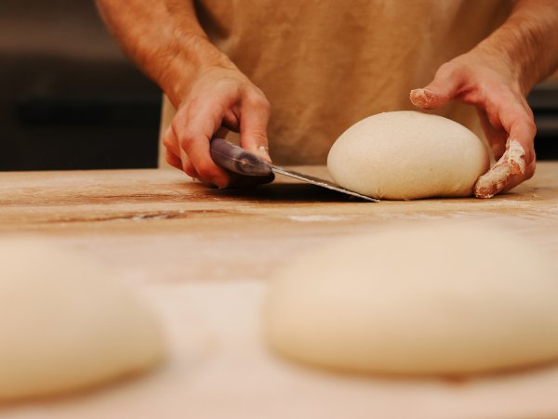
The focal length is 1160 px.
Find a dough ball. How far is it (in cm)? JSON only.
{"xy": [407, 157], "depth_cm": 113.2}
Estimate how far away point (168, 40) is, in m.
1.363
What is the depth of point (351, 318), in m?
0.743
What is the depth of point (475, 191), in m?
1.169
